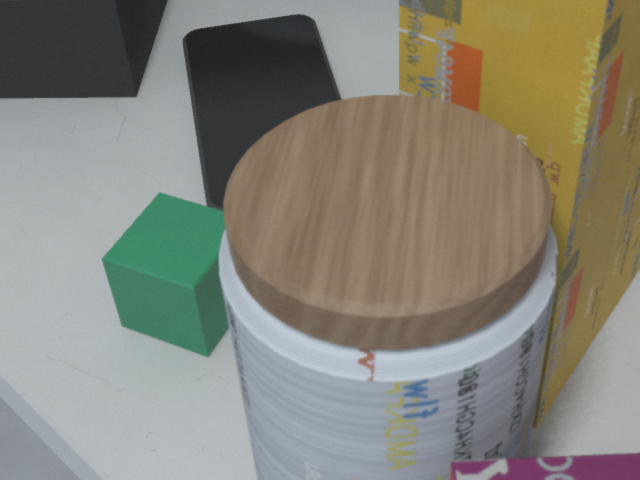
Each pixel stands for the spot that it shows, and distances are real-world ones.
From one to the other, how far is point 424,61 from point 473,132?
0.03 metres

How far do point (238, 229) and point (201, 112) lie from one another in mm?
252

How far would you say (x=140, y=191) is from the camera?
44.7cm

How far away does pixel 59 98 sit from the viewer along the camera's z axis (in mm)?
502

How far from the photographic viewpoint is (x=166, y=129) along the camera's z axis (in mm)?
478

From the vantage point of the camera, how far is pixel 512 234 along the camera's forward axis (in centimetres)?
22.4

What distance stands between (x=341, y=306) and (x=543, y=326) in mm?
58

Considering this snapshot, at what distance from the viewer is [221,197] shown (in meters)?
0.43

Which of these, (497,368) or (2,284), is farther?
(2,284)

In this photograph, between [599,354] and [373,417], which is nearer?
[373,417]

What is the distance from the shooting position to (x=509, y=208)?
0.23 metres

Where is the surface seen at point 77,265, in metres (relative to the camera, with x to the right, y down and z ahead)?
(-0.102, 0.011, 0.415)

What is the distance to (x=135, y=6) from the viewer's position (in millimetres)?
495

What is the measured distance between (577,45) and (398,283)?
7.5cm

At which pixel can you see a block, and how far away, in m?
(171, 274), 0.353 m

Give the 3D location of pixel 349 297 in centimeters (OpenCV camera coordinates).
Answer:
(0.6, 1.2, 21.3)

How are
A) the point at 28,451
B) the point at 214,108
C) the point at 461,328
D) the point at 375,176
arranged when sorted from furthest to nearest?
the point at 28,451, the point at 214,108, the point at 375,176, the point at 461,328

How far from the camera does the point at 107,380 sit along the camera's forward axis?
0.37m
